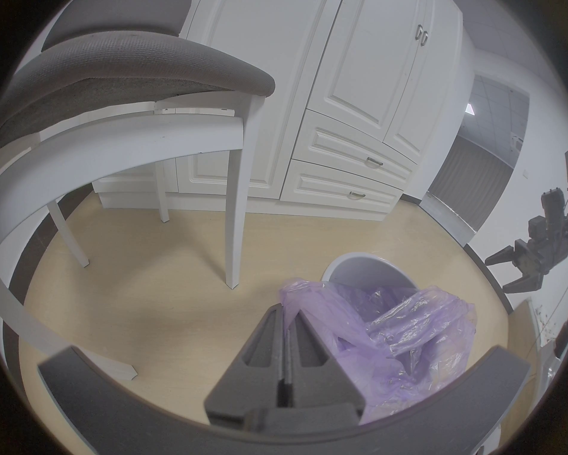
| closer: the spot at 206,217 or the spot at 161,237 | The spot at 161,237. |
| nearest to cam (the spot at 175,120|the spot at 232,250) | The spot at 175,120. |
| the spot at 280,224 z-depth | 26.0 inches. |
| camera range to the spot at 200,207 | 23.0 inches. |
| lens-to-spot at 232,176 distance | 8.2 inches. |
